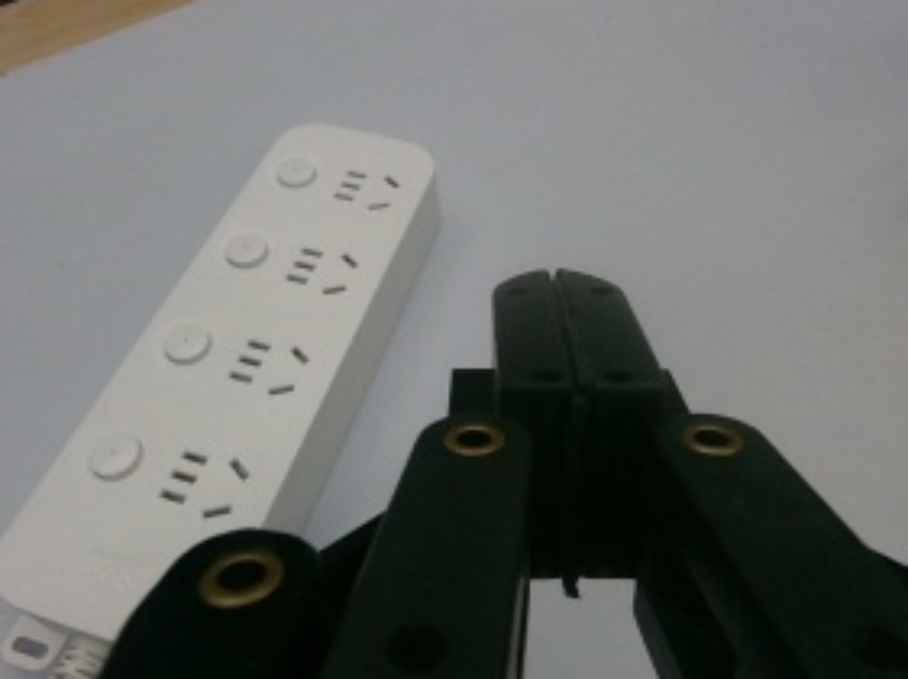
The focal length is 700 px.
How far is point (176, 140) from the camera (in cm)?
33.4
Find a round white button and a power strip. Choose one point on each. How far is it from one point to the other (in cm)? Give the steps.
Round white button: at (117, 454), depth ~ 20.8 cm
Power strip: at (195, 460), depth ~ 21.3 cm
Difference across the image ~ 2.1 cm
Depth difference = 21.3 - 20.8 = 0.5 cm
Distance = sqrt(difference across the image**2 + depth difference**2) = sqrt(2.1**2 + 0.5**2) = 2.2 cm
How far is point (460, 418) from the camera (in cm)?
8.2
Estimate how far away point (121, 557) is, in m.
0.193
